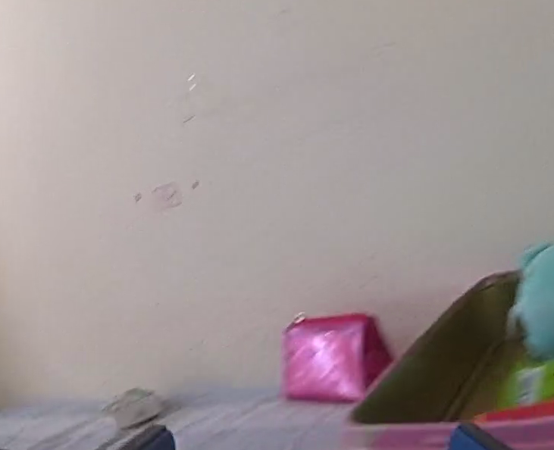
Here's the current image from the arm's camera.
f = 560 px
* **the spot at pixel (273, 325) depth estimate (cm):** 55.5
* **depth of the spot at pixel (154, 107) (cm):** 57.6
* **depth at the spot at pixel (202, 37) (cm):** 54.2
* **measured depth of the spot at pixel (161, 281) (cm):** 60.5
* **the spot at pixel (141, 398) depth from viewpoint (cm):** 52.8
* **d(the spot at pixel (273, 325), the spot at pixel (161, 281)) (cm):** 13.8
